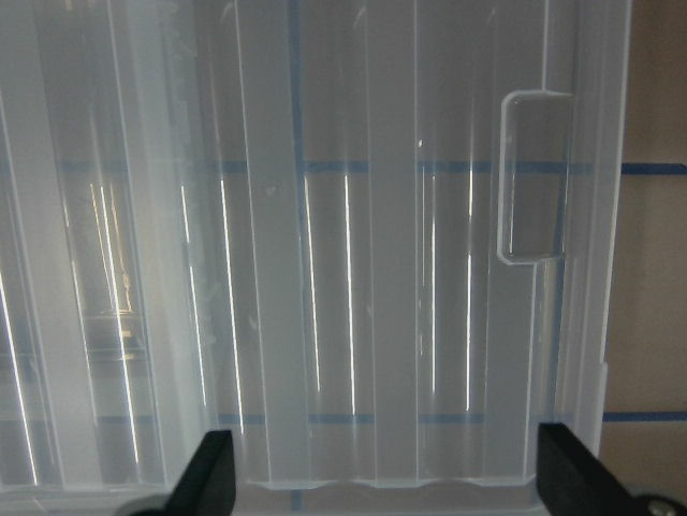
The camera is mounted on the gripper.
the point at <649, 399> range from camera (inches) = 19
camera depth of the point at <323, 132> (inches) = 17
lens-to-point at <634, 54> distance (inches) = 16
farther from viewpoint the point at <672, 367> vs the point at <592, 278> = point at <672, 367>
camera-to-point at <536, 421> distance (inches) = 17
sensor-to-point at <633, 405> distance (inches) = 19
straight-line distance the point at <634, 54> to the point at <536, 421> (inches) = 13
